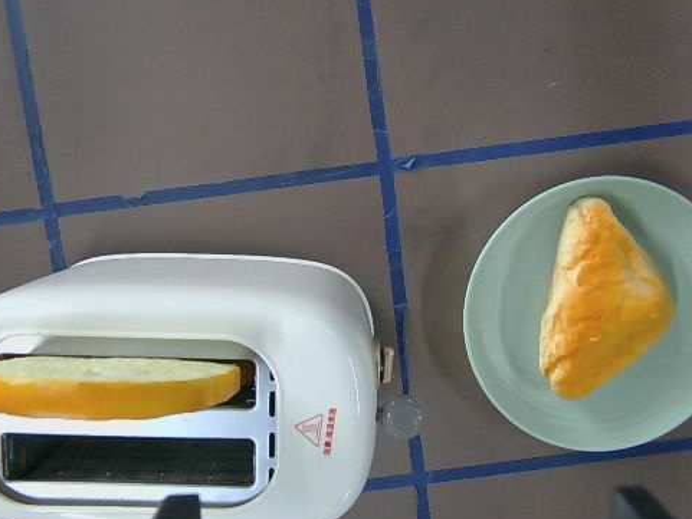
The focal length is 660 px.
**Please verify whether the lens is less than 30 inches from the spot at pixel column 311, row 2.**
Yes.

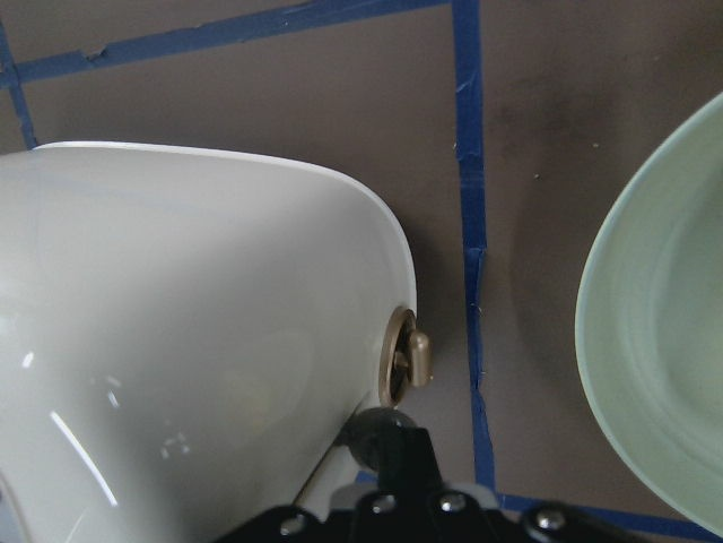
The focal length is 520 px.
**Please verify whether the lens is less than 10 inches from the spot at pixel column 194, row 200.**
Yes.

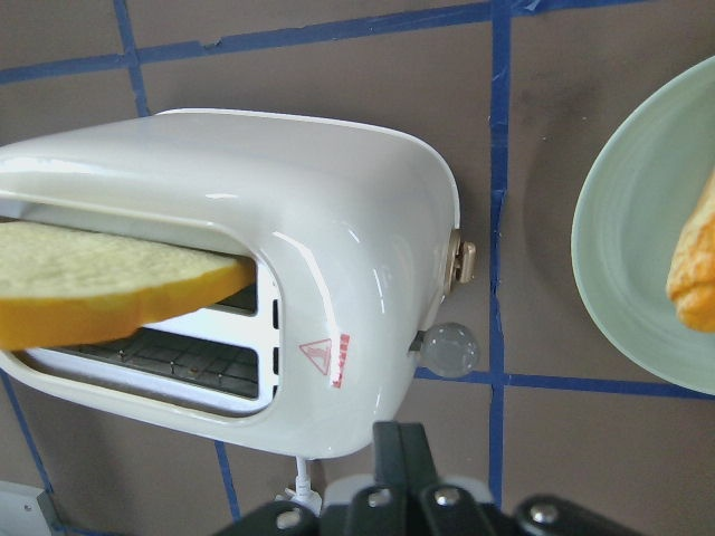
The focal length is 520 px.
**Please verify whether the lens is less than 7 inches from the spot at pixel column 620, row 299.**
No.

